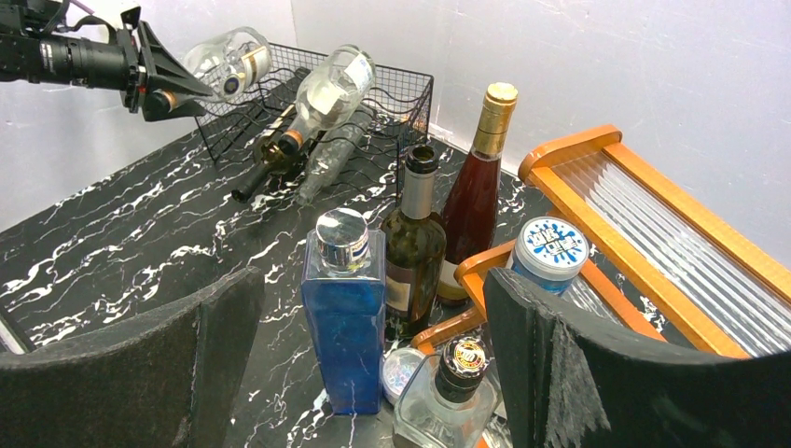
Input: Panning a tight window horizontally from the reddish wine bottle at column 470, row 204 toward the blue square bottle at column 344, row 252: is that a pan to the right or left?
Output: left
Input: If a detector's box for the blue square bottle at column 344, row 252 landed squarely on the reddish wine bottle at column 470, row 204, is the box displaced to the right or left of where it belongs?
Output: right
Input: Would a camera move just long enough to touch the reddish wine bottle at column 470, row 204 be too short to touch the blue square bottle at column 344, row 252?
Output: no
